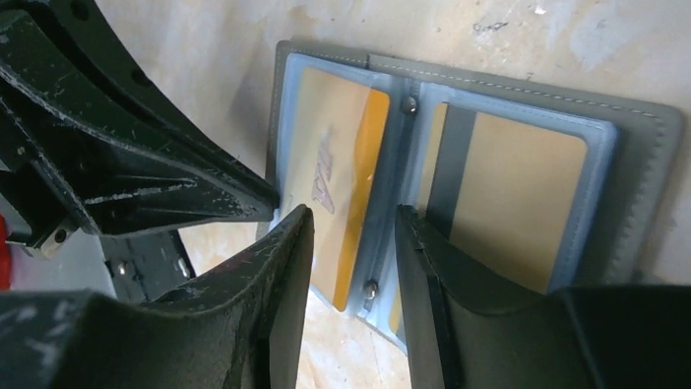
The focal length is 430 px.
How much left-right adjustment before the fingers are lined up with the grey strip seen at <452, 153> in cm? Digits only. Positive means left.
-3.2
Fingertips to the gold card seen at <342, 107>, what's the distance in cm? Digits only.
4.0
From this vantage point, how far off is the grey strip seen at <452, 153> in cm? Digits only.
14.0
